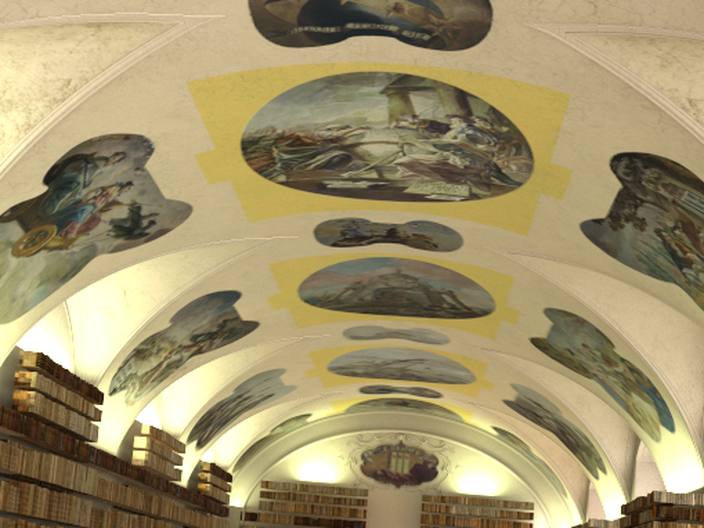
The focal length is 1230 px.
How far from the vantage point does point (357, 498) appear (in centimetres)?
3851

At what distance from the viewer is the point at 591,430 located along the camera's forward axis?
28.6 m

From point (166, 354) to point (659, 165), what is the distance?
12320mm

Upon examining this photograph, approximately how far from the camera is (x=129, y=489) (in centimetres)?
2387

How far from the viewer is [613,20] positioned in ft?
38.8

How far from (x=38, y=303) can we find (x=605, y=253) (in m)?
8.18

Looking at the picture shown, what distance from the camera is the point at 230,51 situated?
13432mm

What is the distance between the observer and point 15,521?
675 inches

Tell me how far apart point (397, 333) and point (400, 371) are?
15.6 ft

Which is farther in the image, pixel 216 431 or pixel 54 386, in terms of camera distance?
pixel 216 431

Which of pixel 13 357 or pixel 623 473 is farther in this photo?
pixel 623 473

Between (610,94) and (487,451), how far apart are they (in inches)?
1047

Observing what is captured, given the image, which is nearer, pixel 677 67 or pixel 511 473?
pixel 677 67

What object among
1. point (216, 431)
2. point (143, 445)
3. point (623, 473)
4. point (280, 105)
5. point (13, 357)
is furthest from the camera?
point (216, 431)

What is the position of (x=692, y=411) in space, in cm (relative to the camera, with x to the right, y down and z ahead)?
(575, 252, 2118)

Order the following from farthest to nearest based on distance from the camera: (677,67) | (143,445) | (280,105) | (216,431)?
(216,431) > (143,445) > (280,105) > (677,67)

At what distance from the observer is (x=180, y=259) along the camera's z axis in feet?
67.3

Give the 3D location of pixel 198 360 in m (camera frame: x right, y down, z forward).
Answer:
(-3.25, 2.03, 25.72)

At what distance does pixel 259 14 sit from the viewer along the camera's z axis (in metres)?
12.7

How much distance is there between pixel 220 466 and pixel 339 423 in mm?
4295

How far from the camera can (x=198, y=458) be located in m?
32.7

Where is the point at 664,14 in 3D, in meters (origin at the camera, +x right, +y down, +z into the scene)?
(2.74, -2.18, 11.36)

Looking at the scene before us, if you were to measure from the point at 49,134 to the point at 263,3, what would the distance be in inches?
122
